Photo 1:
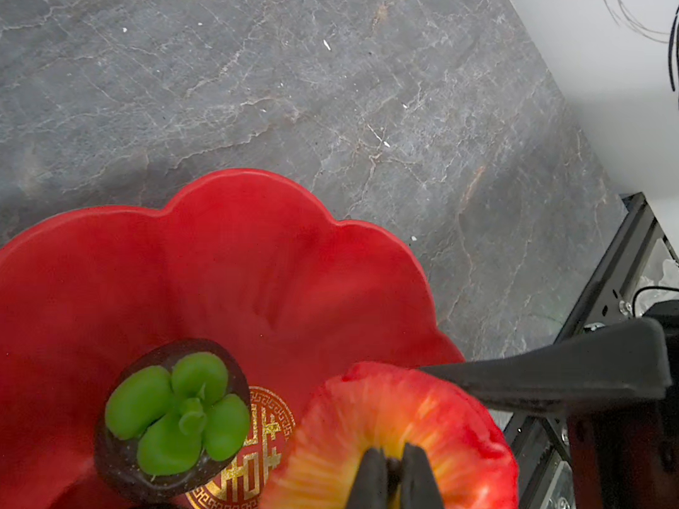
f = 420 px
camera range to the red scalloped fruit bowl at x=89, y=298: 0.199 meters
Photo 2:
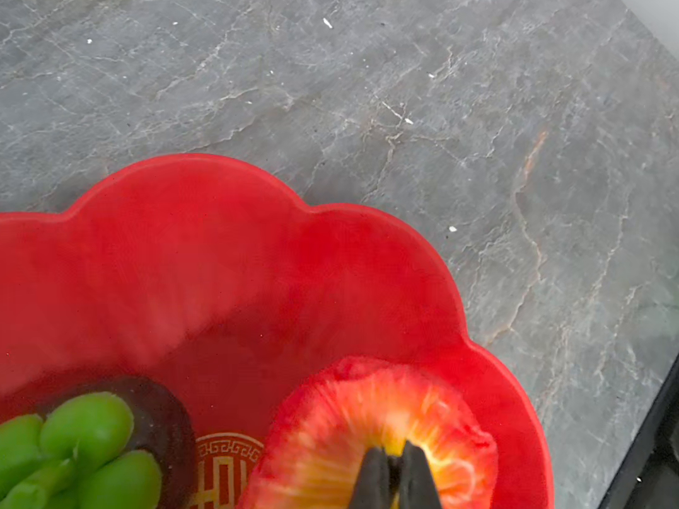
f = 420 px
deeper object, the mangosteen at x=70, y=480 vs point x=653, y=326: point x=653, y=326
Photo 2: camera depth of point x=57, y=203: 0.217 meters
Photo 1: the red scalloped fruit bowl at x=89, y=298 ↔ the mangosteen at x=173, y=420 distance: 0.066 meters
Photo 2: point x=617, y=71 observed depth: 0.360 meters
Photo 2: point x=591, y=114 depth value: 0.330 meters
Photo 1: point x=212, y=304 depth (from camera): 0.246 meters
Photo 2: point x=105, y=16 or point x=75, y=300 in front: point x=75, y=300
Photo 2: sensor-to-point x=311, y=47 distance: 0.284 meters
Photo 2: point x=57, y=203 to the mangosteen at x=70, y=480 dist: 0.133 meters
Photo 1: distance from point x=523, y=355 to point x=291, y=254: 0.153 meters
